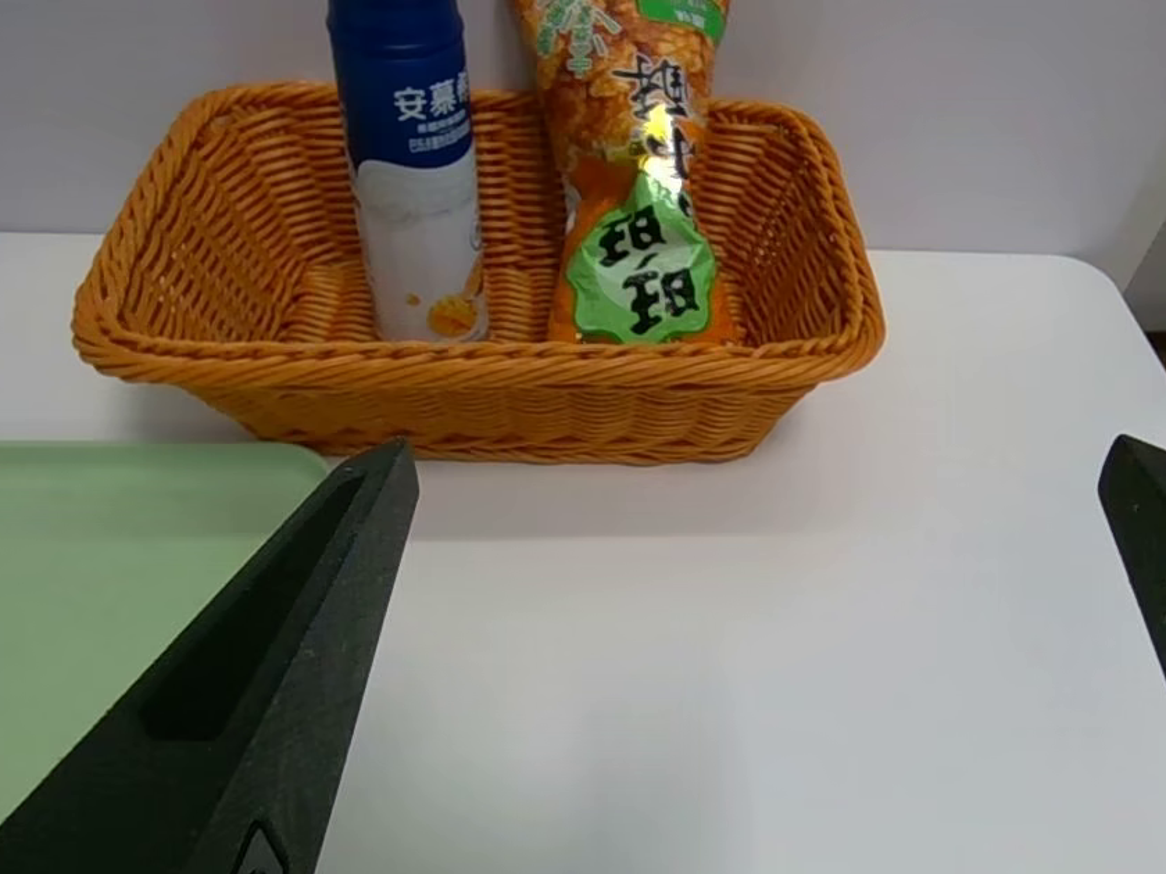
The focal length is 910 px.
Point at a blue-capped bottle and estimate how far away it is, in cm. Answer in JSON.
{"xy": [396, 78], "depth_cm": 30.8}
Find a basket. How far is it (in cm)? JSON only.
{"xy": [222, 310], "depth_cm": 39.1}
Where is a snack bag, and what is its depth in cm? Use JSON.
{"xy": [623, 50], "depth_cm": 36.3}
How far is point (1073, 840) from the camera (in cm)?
30.6
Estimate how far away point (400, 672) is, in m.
0.329
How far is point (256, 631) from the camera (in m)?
0.093
